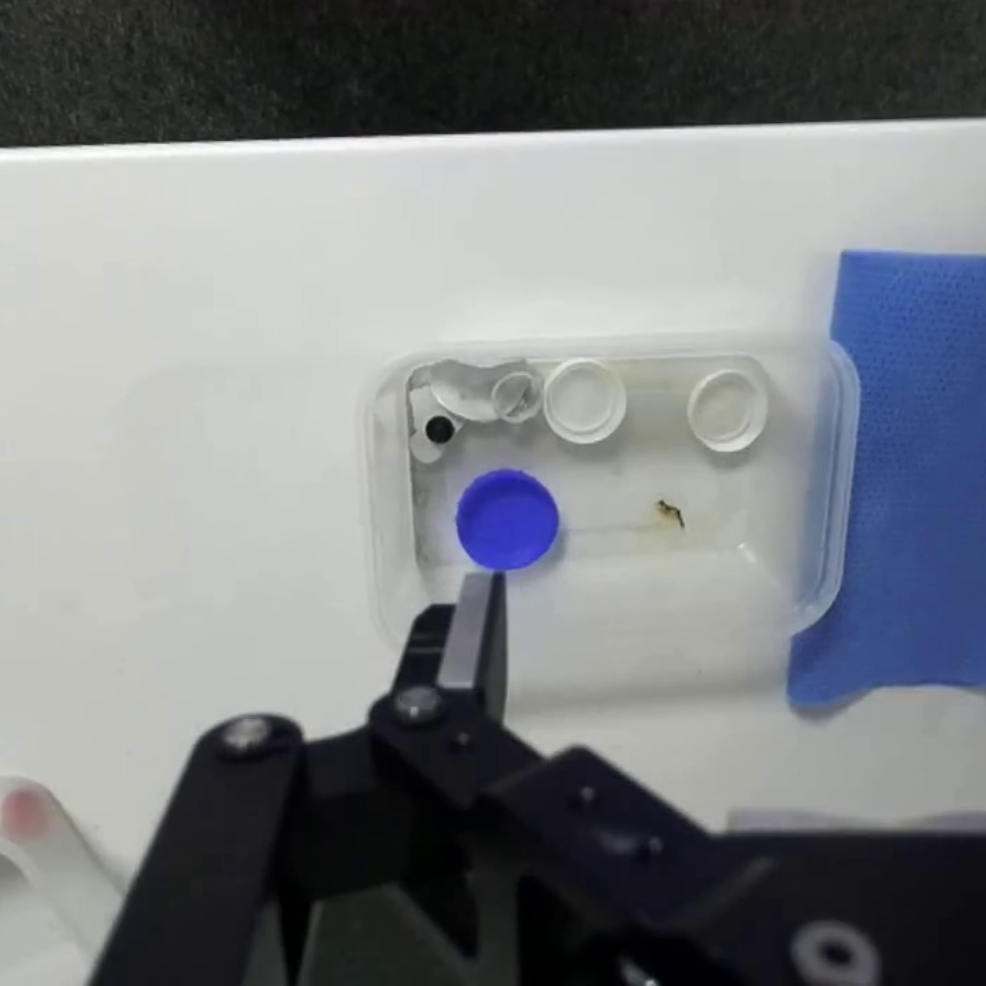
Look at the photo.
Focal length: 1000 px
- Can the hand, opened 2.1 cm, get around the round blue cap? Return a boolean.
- false
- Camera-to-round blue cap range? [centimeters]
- roughly 37.7 cm
